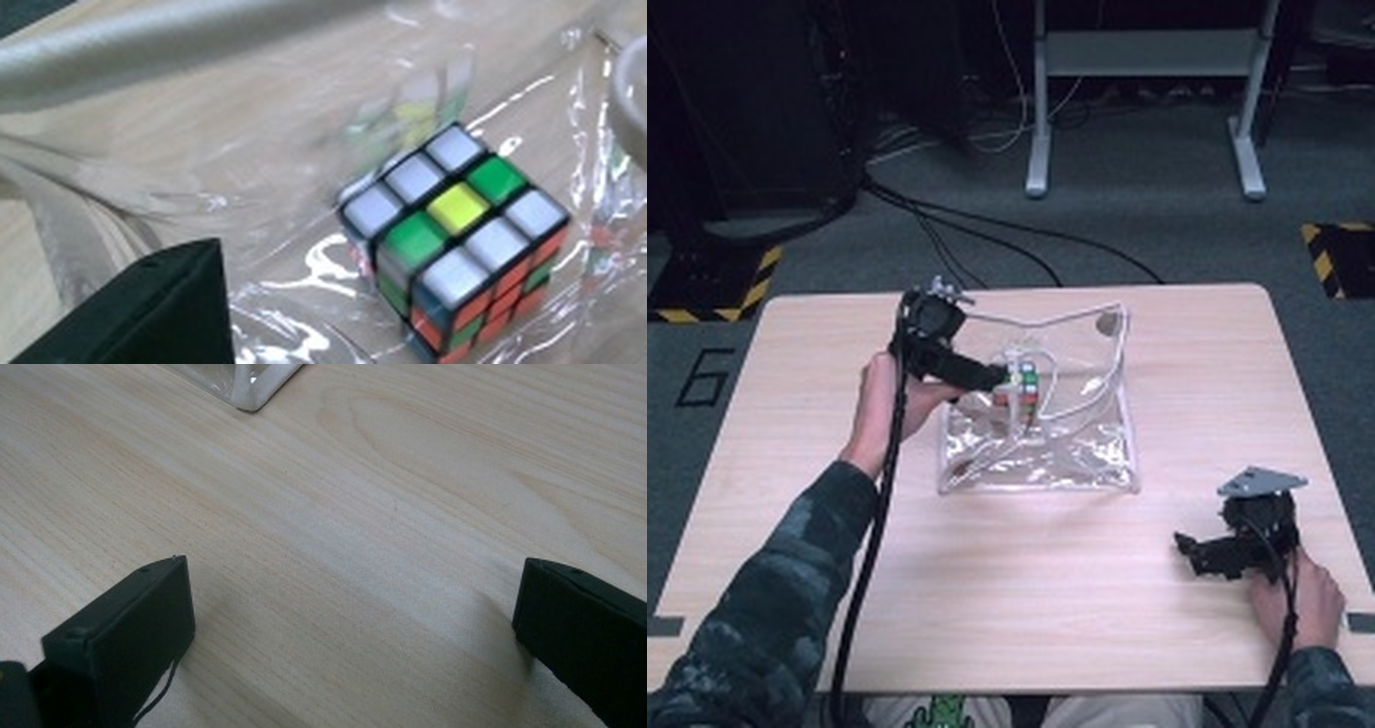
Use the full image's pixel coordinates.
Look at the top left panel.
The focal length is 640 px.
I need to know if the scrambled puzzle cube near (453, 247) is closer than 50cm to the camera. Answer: Yep.
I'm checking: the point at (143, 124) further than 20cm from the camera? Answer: Yep.
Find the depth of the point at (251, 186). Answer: 29.6cm.
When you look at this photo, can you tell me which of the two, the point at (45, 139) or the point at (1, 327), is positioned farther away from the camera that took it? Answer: The point at (45, 139).
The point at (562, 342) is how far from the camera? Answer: 23.7cm.
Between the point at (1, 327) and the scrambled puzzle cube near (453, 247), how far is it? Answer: 19.0cm.
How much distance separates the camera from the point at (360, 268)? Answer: 26.7cm.
